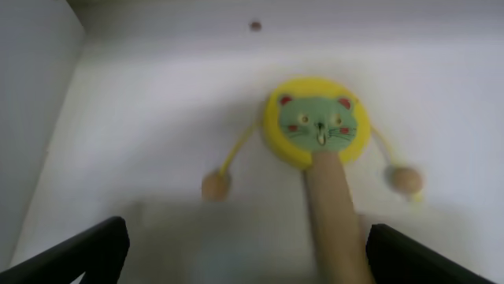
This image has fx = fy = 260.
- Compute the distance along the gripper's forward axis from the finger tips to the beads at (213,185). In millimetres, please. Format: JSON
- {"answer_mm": 24}
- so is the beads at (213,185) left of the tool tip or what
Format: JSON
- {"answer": true}
